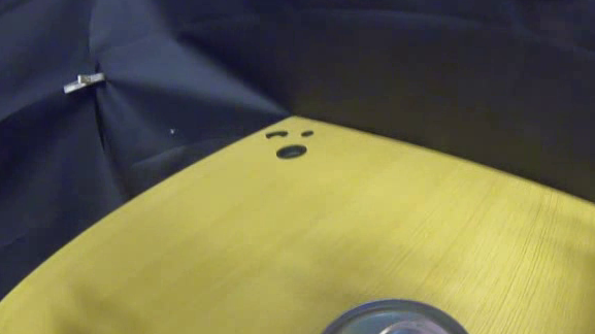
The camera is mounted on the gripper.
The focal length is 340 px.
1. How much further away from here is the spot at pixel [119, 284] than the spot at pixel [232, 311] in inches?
2.5 inches
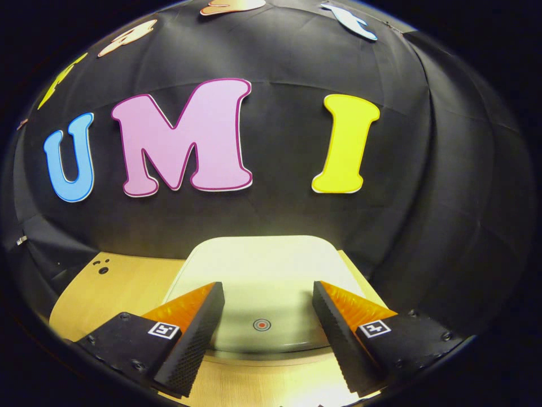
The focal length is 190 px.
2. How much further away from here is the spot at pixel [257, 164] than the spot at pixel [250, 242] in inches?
5.5 inches
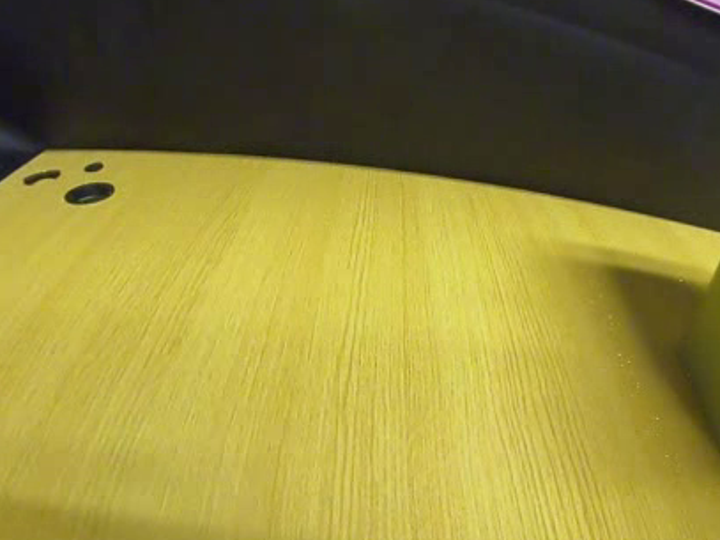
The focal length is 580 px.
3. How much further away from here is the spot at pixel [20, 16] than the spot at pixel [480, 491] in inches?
8.7 inches
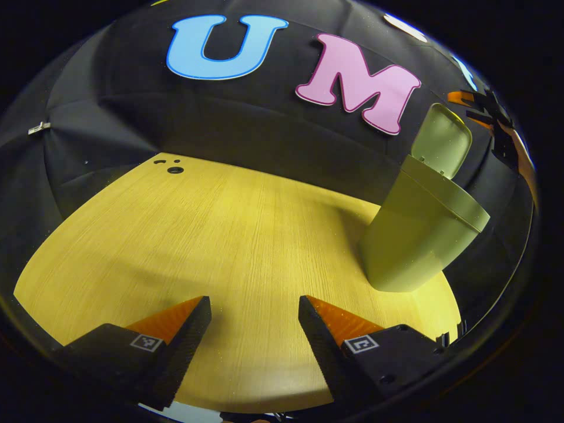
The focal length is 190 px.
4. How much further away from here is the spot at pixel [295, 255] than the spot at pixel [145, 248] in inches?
4.5 inches
